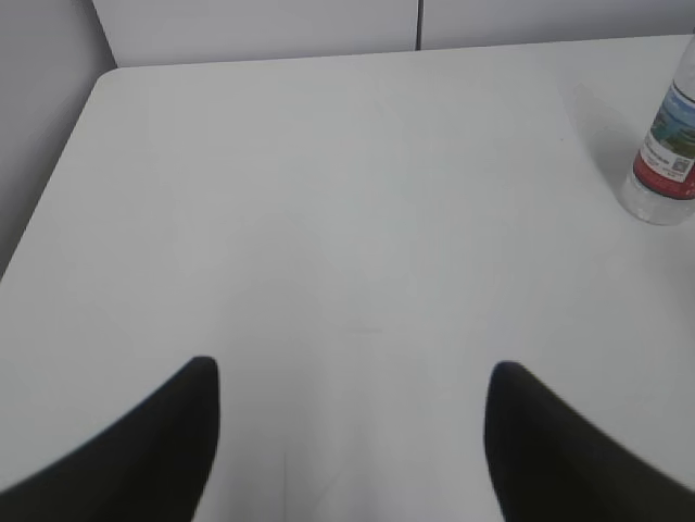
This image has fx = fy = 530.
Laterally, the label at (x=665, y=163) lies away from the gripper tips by 23.9cm right.
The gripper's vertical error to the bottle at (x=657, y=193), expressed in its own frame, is 4.2cm down.
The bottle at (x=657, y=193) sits 43.1cm from the camera.
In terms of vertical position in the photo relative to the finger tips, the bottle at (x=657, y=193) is further up.
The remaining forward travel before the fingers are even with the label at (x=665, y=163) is 31.0cm.
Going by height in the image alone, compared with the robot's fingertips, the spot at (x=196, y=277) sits higher.
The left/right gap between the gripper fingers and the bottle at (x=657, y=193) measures 24.3cm right.
